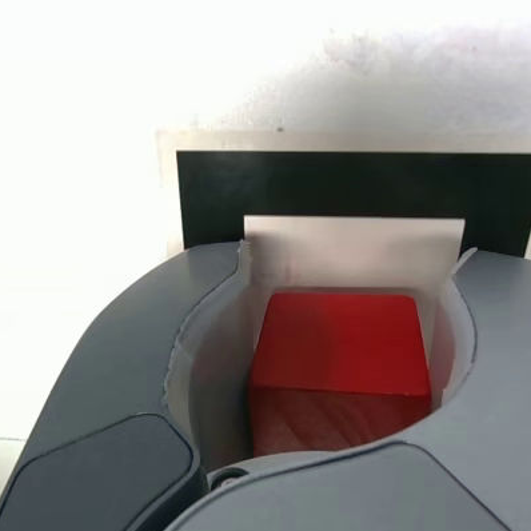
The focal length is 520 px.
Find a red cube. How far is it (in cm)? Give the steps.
Pixel: (338, 380)
Opposite edges: (250, 375), (424, 362)
Apparent size = sqrt((424 - 250)**2 + (375 - 362)**2) = 174 px
True size ~ 4.0 cm
Depth = focal length * true size / apparent size = 520 * 4.0 / 174 = 12.0 cm
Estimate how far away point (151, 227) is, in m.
0.15
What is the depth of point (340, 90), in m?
0.13
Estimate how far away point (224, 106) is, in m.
0.14
